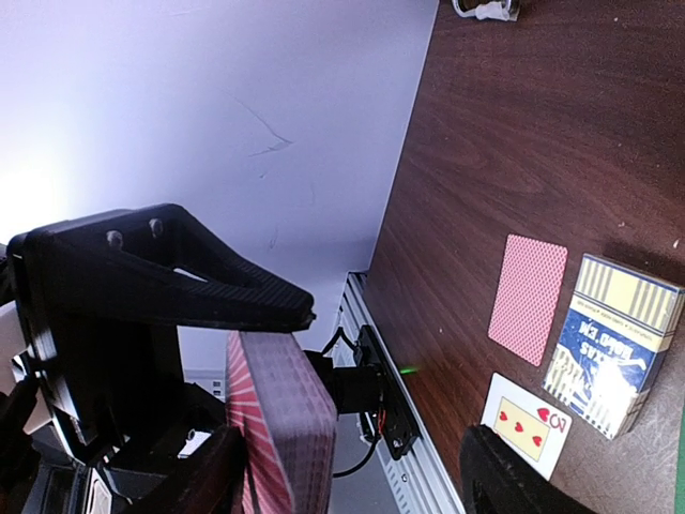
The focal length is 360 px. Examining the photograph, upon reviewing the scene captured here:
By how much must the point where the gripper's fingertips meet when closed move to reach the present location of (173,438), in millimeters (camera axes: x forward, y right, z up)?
(36, -75, -23)

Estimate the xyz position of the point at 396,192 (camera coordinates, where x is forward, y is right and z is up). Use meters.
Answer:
(0.479, 0.065, 0.083)

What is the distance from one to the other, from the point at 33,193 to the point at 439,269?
606mm

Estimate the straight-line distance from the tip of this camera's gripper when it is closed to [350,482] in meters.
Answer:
0.560

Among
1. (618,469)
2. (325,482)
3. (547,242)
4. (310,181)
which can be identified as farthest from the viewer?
(310,181)

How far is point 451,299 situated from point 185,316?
298 mm

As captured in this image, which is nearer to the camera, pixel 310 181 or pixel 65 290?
pixel 65 290

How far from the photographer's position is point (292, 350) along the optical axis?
0.085m

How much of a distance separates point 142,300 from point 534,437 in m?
0.266

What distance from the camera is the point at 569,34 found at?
0.201m

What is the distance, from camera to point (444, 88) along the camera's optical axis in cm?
36.9

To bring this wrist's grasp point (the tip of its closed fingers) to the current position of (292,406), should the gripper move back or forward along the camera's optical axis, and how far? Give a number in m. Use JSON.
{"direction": "back", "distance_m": 0.026}

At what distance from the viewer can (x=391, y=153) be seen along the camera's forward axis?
0.521 metres

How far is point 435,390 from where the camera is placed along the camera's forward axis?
0.356 m

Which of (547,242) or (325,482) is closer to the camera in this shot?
(325,482)

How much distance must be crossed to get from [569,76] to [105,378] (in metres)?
0.321

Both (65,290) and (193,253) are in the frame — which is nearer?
(65,290)

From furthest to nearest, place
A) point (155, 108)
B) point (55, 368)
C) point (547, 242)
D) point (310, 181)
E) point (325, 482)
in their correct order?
point (310, 181) → point (155, 108) → point (547, 242) → point (55, 368) → point (325, 482)

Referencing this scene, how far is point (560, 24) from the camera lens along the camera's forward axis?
8.19 inches

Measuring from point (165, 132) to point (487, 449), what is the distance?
511mm

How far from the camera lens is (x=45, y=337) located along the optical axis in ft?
0.282

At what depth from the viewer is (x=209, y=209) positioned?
0.512 m

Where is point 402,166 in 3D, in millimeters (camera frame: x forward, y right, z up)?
(463, 72, 115)

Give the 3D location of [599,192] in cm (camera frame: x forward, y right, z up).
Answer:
(19.1, 16.1, 4.0)

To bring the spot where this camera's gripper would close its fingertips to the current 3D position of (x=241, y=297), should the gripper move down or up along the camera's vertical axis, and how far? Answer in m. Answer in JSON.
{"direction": "up", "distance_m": 0.043}

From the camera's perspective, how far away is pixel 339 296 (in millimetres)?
645

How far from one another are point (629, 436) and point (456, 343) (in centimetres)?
19.4
